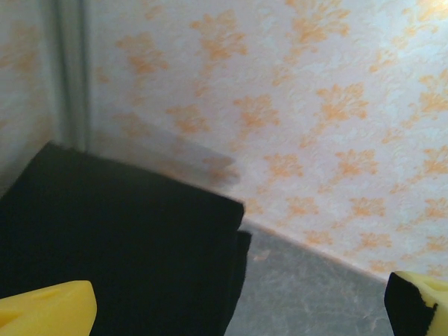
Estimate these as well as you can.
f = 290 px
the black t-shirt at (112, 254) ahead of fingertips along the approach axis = 166 mm.
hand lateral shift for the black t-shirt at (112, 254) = 130 mm to the left.
